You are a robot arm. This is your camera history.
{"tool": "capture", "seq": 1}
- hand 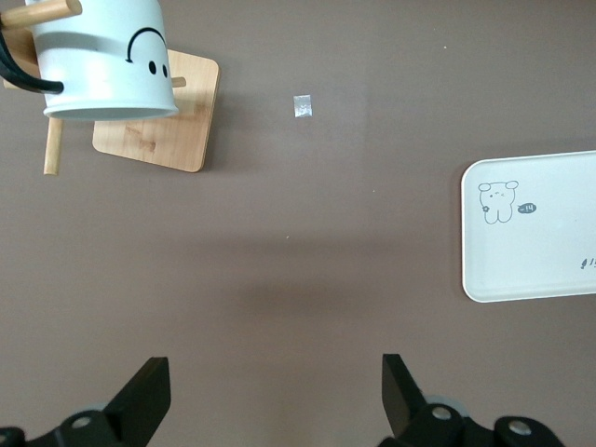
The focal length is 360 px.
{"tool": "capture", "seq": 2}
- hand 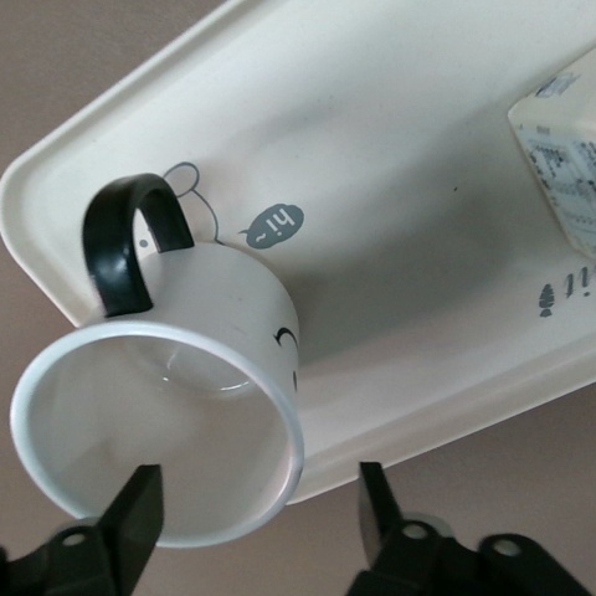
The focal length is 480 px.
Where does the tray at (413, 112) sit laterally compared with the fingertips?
Right by 5.8 cm

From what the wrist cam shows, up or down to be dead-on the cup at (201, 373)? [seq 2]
Up

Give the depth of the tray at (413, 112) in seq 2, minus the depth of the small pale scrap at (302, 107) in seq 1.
-32.8 cm

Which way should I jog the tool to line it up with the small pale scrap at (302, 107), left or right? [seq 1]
Right

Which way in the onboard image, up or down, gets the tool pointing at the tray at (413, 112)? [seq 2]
Up

